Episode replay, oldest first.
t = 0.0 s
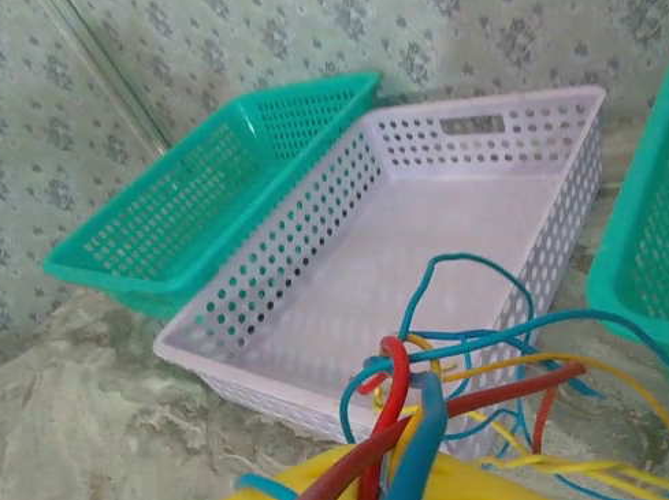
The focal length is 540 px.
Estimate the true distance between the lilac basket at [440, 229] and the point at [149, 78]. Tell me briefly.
Just about 22.1 inches.

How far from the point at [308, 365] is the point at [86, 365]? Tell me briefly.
approx 11.5 inches

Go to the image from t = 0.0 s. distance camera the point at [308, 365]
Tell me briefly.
17.3 inches or so.

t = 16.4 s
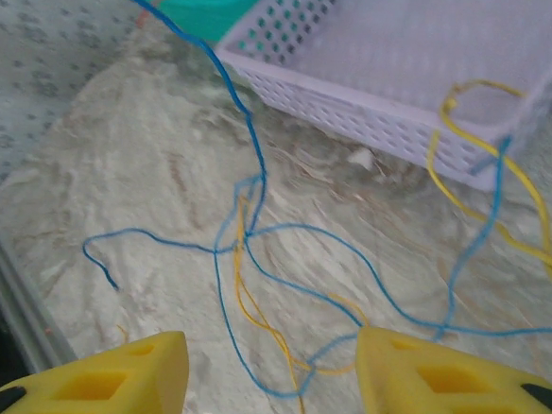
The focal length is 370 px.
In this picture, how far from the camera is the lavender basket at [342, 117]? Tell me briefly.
It's roughly 11.4 inches from the lens.

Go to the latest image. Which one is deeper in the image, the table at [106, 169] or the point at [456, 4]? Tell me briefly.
The table at [106, 169], it's more distant.

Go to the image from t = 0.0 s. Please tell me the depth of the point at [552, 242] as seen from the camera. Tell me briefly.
That's 13.9 inches.

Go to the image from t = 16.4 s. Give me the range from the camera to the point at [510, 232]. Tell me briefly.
Roughly 9.4 inches.

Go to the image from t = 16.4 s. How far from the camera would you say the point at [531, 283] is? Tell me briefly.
Depth: 8.7 inches.

